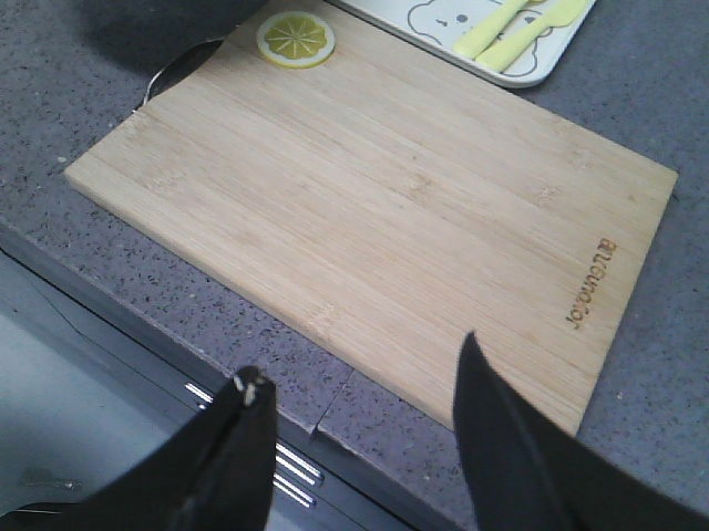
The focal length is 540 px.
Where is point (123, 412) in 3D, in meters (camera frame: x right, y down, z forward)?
(-0.403, 0.283, 0.974)

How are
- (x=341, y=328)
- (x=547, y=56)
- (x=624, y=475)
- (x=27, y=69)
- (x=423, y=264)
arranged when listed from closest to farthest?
1. (x=624, y=475)
2. (x=341, y=328)
3. (x=423, y=264)
4. (x=27, y=69)
5. (x=547, y=56)

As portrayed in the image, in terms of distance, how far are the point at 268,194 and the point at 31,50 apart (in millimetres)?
222

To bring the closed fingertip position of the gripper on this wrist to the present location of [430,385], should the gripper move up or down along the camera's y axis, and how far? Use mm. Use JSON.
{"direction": "down", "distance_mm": 39}

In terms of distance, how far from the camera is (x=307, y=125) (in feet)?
1.218

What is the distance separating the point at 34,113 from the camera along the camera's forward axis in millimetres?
375

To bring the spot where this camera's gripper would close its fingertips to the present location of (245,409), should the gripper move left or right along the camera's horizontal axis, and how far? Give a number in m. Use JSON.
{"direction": "left", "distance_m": 0.021}

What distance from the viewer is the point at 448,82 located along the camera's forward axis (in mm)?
405

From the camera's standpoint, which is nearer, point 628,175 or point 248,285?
point 248,285

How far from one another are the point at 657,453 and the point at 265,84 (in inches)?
13.12

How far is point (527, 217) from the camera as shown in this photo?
0.350 metres

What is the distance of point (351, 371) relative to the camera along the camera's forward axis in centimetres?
30.5

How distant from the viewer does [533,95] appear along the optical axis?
0.429 m

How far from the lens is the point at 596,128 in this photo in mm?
420

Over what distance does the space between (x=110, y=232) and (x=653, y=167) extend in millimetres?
362

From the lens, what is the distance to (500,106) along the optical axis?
39.7 centimetres

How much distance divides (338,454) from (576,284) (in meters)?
0.171

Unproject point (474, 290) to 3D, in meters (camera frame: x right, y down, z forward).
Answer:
(0.072, 0.022, 0.320)

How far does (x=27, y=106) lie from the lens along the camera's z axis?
0.376 meters

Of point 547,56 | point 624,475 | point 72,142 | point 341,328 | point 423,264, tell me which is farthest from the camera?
point 547,56

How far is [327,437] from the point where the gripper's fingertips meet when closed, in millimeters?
185

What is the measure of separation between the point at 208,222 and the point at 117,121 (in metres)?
0.117

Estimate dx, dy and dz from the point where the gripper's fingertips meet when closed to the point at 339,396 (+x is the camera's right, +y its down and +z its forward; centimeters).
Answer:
(-0.9, 4.7, 18.1)

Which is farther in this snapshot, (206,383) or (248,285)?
(206,383)

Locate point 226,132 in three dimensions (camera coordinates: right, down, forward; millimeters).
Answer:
(-82, -80, 362)

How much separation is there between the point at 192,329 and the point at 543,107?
30.6 centimetres
